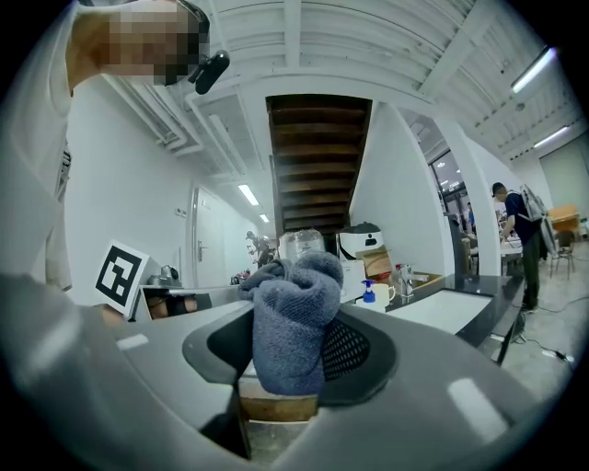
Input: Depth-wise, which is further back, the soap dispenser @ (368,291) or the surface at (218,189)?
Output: surface at (218,189)
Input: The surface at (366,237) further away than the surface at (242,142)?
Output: No
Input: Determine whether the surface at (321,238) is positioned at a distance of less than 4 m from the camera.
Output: Yes
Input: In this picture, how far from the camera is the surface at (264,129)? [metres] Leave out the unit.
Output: 1.47
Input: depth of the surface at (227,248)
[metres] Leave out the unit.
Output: 2.83
